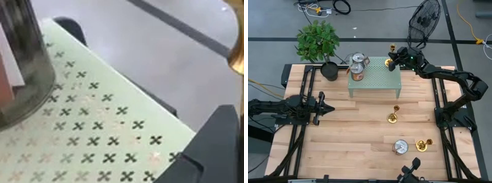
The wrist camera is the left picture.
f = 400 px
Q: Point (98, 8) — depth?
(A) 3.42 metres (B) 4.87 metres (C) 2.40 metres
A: C
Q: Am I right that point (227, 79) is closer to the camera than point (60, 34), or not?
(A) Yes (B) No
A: B
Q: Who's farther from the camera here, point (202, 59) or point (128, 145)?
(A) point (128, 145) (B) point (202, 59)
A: B
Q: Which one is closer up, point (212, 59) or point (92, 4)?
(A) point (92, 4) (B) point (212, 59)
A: B
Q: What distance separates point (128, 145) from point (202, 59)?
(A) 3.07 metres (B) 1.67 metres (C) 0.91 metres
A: B
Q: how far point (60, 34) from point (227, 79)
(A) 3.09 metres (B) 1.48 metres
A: B
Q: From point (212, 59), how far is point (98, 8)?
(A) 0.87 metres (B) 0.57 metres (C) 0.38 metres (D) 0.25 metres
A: A
